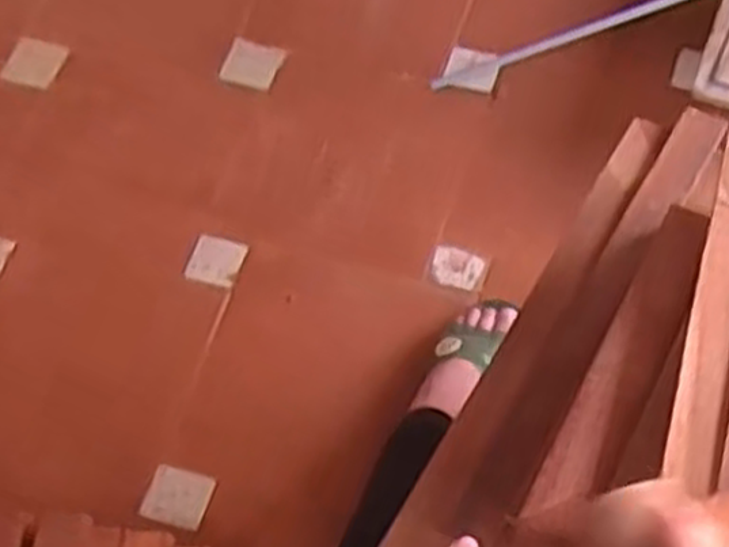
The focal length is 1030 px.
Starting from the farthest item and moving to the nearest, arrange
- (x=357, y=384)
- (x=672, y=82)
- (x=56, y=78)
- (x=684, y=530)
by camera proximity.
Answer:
(x=56, y=78) → (x=672, y=82) → (x=357, y=384) → (x=684, y=530)

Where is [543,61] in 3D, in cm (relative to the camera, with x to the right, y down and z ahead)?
(25.3, -29.5, 145.0)

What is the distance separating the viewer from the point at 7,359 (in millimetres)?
1345

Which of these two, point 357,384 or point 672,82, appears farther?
point 672,82

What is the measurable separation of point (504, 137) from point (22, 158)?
2.184 feet

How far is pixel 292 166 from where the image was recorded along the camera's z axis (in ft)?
4.710

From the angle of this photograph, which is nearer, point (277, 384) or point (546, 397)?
point (546, 397)

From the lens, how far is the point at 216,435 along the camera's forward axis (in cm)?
127.4

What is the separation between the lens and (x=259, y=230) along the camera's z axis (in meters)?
1.400

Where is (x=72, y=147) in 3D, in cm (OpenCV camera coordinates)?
(-39.4, -16.9, 151.1)

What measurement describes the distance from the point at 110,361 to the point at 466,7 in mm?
710

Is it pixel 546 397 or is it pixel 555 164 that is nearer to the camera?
pixel 546 397

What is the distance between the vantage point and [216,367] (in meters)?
1.317

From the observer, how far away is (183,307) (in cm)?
136.1

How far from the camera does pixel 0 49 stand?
1642mm

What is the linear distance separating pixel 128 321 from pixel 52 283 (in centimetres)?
12.3

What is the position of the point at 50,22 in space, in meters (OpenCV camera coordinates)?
(-0.450, -0.363, 1.633)

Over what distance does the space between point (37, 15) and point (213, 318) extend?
0.607m

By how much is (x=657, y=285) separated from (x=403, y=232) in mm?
752

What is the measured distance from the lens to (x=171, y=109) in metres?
1.504

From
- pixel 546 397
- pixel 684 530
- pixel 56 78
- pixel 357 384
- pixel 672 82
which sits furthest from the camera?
pixel 56 78

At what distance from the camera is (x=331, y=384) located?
4.196 ft

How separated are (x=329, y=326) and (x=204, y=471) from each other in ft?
0.768
